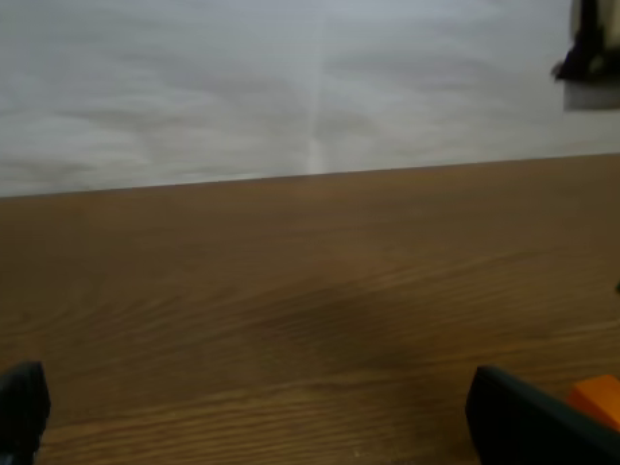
* **fingertips to the orange cube located at x=601, y=398 along approach axis (centimetres):** 10
* **fingertip line-up move for the orange cube located at x=601, y=398 (centimetres):** right by 18; down by 10
